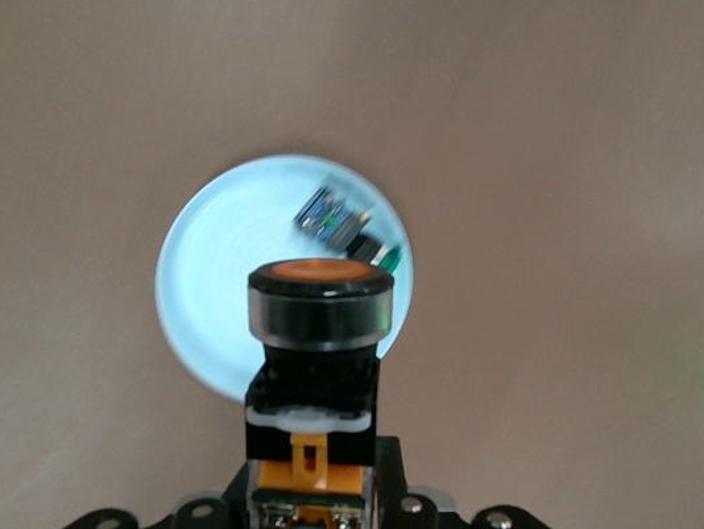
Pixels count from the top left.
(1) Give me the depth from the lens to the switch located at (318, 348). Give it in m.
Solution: around 0.113 m
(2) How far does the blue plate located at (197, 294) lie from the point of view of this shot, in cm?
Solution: around 37.0 cm
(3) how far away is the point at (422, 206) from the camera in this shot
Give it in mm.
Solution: around 402 mm
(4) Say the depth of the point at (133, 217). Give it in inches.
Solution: around 13.9 in
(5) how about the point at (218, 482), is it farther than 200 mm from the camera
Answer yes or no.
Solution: yes
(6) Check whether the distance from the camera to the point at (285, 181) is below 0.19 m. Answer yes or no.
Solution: no
